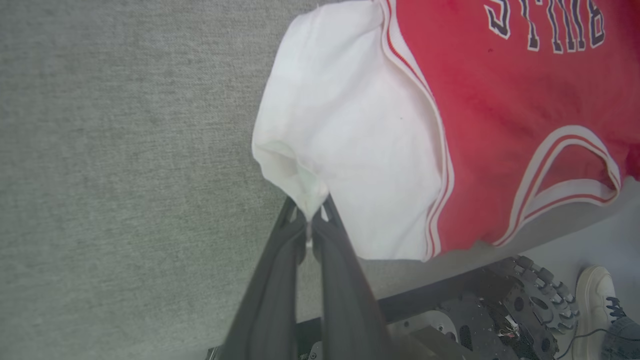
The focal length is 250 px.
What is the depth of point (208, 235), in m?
0.13
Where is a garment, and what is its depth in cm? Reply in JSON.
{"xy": [345, 143], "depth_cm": 13.6}
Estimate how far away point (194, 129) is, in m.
0.12
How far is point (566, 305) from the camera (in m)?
0.40
